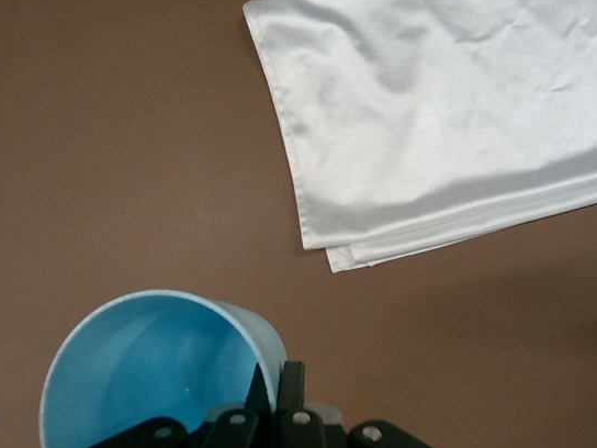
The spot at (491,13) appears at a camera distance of 480 mm.
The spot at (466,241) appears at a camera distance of 483 mm.
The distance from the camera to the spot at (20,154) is 620 mm.
